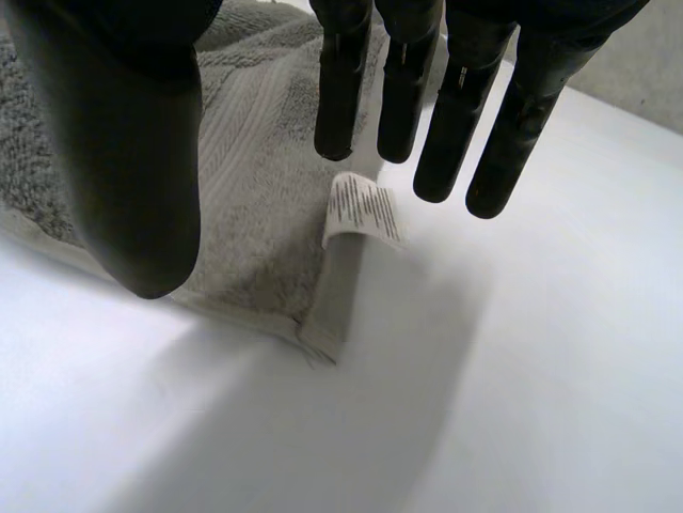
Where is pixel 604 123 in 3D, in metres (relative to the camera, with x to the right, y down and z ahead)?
(0.331, -0.161, 0.517)

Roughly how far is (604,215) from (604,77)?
29.0cm

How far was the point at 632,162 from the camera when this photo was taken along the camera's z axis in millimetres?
462

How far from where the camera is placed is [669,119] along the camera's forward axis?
1.787 feet

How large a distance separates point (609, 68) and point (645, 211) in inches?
10.28

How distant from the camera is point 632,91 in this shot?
55.0 cm

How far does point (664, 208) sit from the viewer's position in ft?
1.341

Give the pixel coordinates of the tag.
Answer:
(363, 210)

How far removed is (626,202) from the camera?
403mm

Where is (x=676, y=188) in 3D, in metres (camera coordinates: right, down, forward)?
(0.359, -0.068, 0.441)

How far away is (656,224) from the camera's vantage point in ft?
1.270

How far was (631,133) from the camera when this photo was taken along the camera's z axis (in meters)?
0.515

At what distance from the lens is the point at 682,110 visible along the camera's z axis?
21.06 inches
